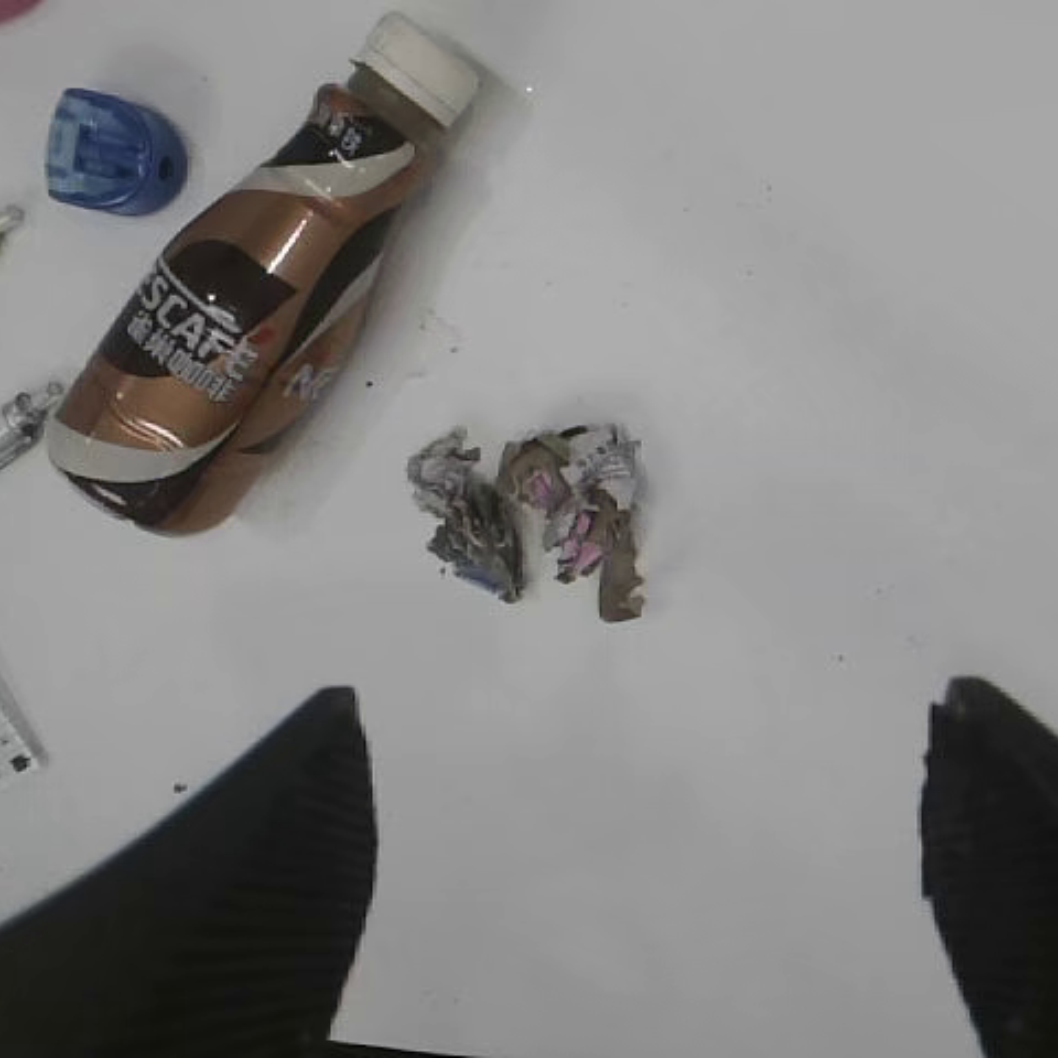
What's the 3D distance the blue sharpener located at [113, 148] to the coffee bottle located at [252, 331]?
0.095 m
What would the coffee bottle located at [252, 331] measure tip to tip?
0.165 m
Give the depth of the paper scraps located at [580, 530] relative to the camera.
0.327 m
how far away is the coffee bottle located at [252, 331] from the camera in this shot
0.302 m
